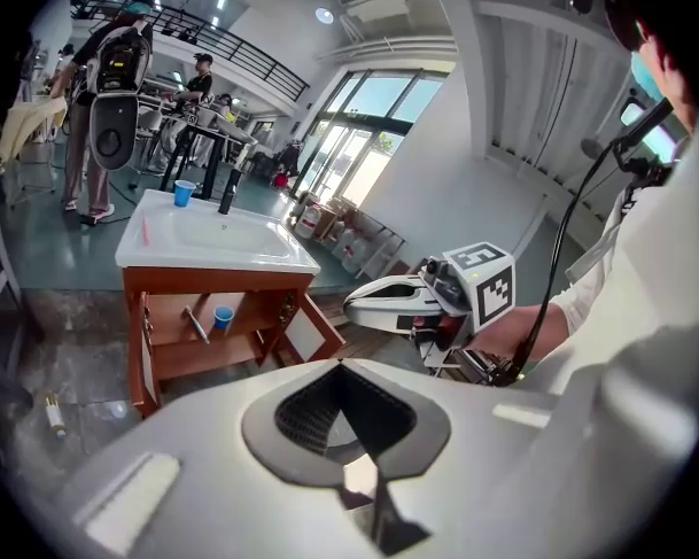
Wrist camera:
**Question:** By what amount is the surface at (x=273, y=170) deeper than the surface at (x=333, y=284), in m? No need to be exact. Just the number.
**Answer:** 2.2

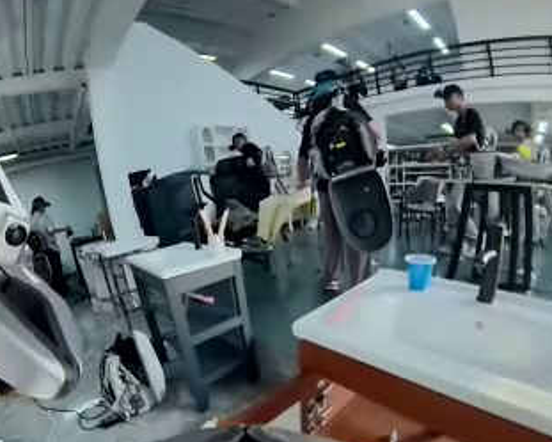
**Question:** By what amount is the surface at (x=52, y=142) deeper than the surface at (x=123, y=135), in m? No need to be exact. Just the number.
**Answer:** 1.3

